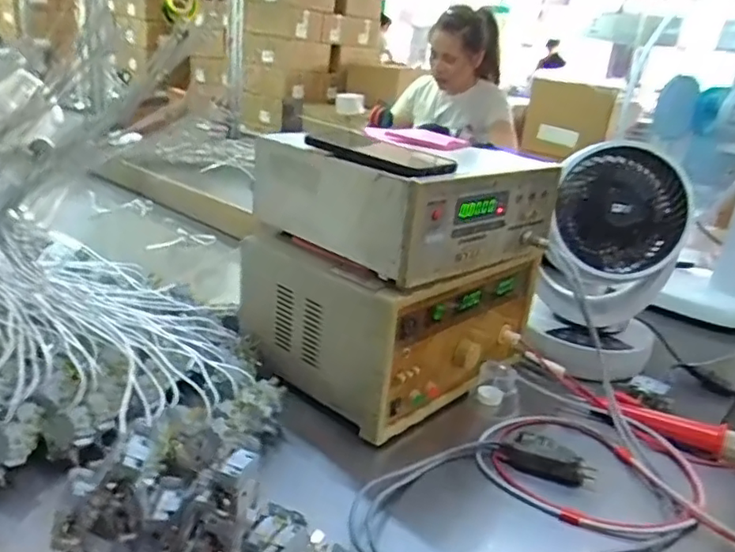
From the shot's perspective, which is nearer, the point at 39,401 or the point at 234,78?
the point at 39,401

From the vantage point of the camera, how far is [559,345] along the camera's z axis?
849mm

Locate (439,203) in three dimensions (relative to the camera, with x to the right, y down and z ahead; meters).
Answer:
(0.071, -0.071, 0.594)

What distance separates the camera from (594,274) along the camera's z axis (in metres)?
0.83

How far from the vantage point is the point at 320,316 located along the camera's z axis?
0.67 meters

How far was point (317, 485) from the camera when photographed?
0.61 metres

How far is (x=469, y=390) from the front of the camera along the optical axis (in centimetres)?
77.0

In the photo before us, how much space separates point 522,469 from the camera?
2.100ft

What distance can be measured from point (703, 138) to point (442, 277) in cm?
74.5

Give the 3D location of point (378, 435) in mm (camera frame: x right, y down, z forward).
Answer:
(13, 174, 657)

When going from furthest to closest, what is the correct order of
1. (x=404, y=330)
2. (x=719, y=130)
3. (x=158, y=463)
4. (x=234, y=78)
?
(x=234, y=78) > (x=719, y=130) > (x=404, y=330) > (x=158, y=463)

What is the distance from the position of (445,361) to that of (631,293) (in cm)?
34.6

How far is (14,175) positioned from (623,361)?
170.9 cm

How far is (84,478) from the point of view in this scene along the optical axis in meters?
0.49

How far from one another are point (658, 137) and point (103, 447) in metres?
1.06

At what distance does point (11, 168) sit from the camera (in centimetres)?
175.3

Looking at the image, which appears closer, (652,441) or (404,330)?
(404,330)

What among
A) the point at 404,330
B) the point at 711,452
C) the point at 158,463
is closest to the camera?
the point at 158,463

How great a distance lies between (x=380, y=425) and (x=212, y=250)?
0.70 meters

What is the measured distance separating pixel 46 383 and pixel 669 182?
2.635 feet

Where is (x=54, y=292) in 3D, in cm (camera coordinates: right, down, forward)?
(-34.0, 1.8, 65.2)

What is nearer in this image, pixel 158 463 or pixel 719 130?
pixel 158 463

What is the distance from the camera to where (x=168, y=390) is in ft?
2.10
